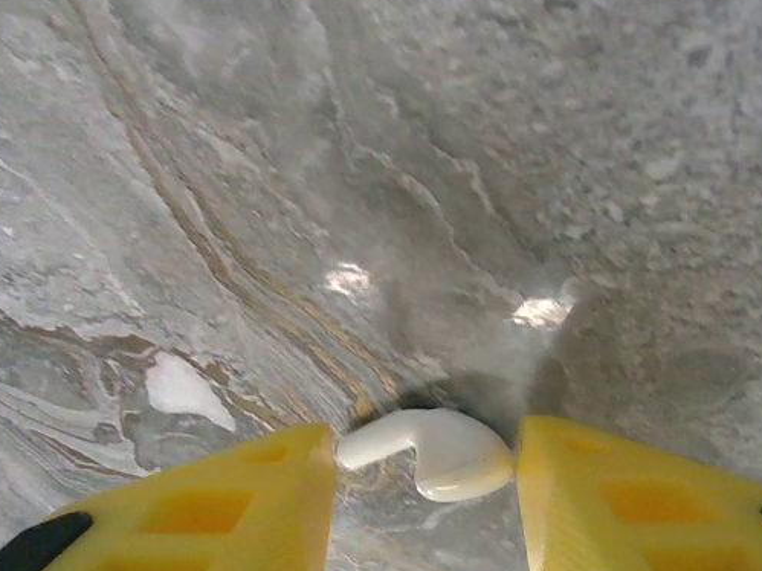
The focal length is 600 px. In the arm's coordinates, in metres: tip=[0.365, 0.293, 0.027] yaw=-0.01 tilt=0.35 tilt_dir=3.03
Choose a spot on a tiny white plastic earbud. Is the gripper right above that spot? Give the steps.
Tiny white plastic earbud: pixel (432, 451)
Going straight down, the gripper lands at: (433, 431)
Offset right in the image ≈ 0.001 m
Offset up in the image ≈ -0.003 m
Image right, in the arm's axes = (cos(yaw), sin(yaw)) = (cos(-0.01), sin(-0.01)) = (1.000, -0.010)
Image up, in the arm's axes = (-sin(yaw), cos(yaw)) = (0.010, 1.000)
Move = offset right × image right + offset up × image up = 0.001 × (1.000, -0.010) + (-0.003) × (0.010, 1.000) = (0.001, -0.003) m
Target = tip + move = (0.365, 0.293) + (0.001, -0.003) = (0.366, 0.290) m
Length of the move = √(0.001² + (-0.003)²) = 0.003 m
Lined up (within 0.02 m)? 0.003 < 0.02, so yes
